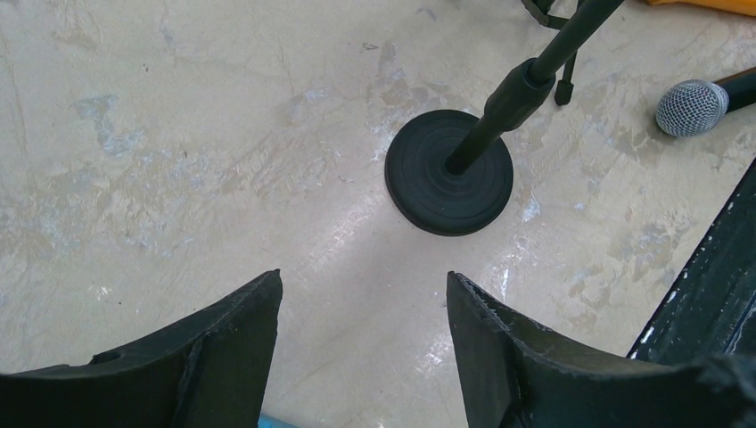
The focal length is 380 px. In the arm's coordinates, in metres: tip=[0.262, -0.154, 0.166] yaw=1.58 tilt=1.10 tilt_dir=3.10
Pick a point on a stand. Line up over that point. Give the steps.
Stand: at (449, 171)
Spot straight below the gripper: (349, 299)
Gap right in the picture ≈ 0.079 m
Gap up in the picture ≈ 0.104 m
Picture right, in the arm's axes = (cos(yaw), sin(yaw)) = (cos(1.58), sin(1.58)) = (-0.009, 1.000)
Picture up, in the arm's axes = (-sin(yaw), cos(yaw)) = (-1.000, -0.009)
Move = gap right × picture right + gap up × picture up = 0.079 × (-0.009, 1.000) + 0.104 × (-1.000, -0.009) = (-0.105, 0.078) m
New position = tip + move = (0.262, -0.154) + (-0.105, 0.078) = (0.157, -0.076) m
Distance to move = √((-0.105)² + 0.078²) = 0.131 m
Lined up to begin with (within 0.02 m)? 0.131 ≥ 0.02, so no
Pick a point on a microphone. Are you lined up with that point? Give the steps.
Microphone: at (696, 102)
Spot straight below the gripper: (349, 299)
Gap right in the picture ≈ 0.297 m
Gap up in the picture ≈ 0.169 m
Picture right, in the arm's axes = (cos(yaw), sin(yaw)) = (cos(1.58), sin(1.58)) = (-0.009, 1.000)
Picture up, in the arm's axes = (-sin(yaw), cos(yaw)) = (-1.000, -0.009)
Move = gap right × picture right + gap up × picture up = 0.297 × (-0.009, 1.000) + 0.169 × (-1.000, -0.009) = (-0.172, 0.295) m
New position = tip + move = (0.262, -0.154) + (-0.172, 0.295) = (0.090, 0.141) m
Distance to move = √((-0.172)² + 0.295²) = 0.341 m
Lined up (within 0.02 m)? 0.341 ≥ 0.02, so no
